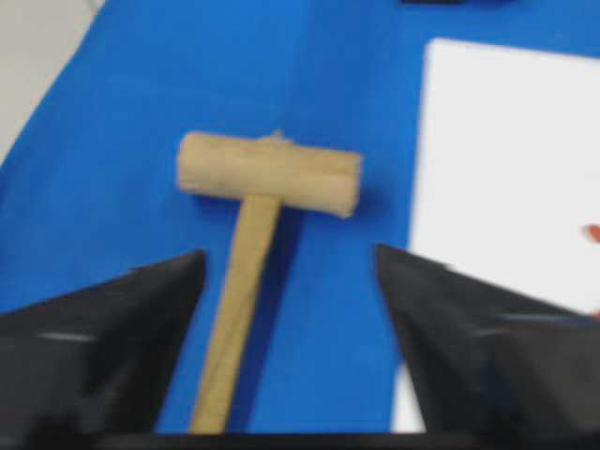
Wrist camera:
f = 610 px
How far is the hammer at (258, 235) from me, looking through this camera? Around 36.9 cm
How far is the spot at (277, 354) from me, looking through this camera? Around 34.8 cm
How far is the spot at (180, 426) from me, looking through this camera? Around 32.8 cm
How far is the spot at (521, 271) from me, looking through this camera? Around 37.3 cm
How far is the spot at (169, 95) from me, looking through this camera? Around 48.6 cm
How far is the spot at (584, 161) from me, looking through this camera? Around 42.3 cm
